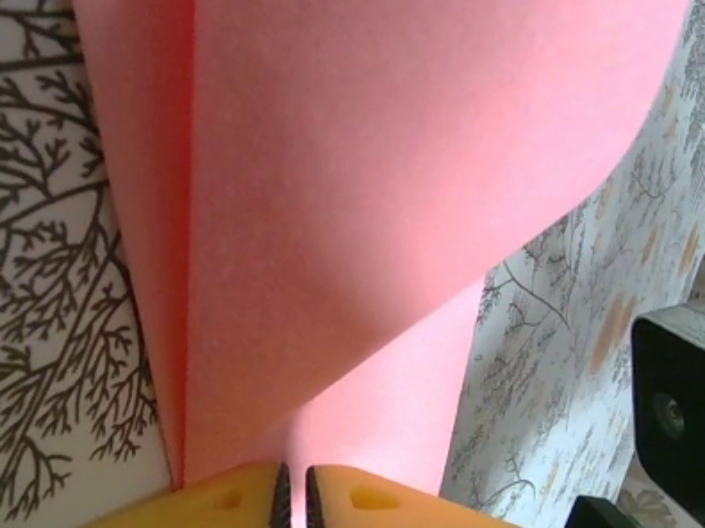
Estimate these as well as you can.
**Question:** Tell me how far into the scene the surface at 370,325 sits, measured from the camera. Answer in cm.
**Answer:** approx. 9.3cm

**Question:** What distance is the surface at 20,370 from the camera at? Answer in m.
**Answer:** approx. 0.058m

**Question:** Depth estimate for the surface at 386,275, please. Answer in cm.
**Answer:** approx. 9.0cm

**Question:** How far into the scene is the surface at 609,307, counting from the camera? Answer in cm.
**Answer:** approx. 30.2cm

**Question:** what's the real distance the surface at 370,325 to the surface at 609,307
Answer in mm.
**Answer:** approx. 234mm

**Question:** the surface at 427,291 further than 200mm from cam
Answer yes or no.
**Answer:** no

